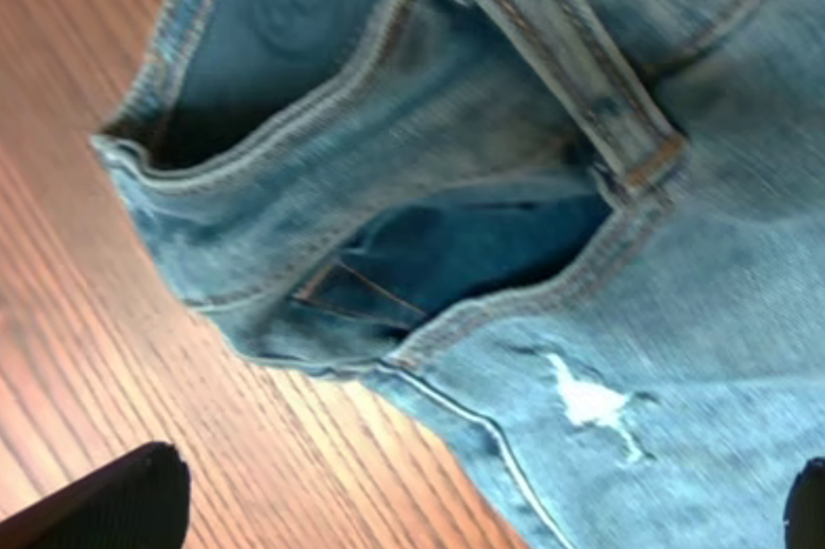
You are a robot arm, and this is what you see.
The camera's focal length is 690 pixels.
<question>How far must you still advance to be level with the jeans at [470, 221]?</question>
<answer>71 mm.</answer>
